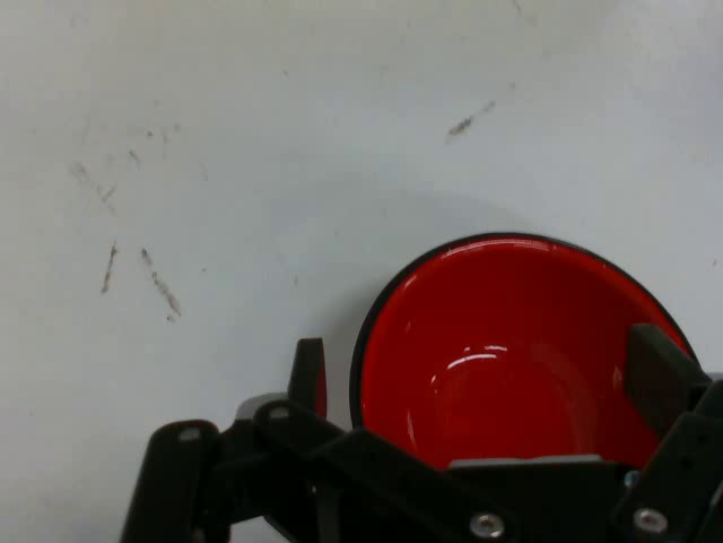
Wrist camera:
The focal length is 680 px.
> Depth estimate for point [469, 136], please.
42.8cm
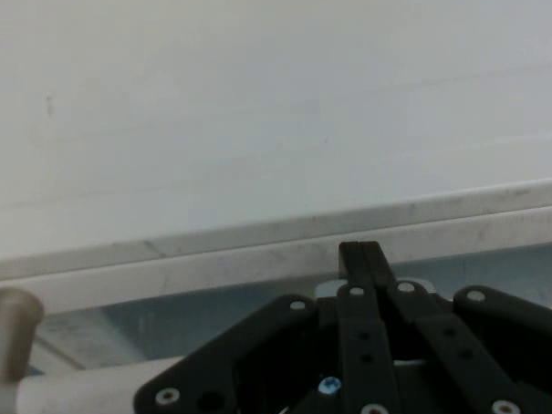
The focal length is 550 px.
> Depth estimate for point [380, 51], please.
23.3cm
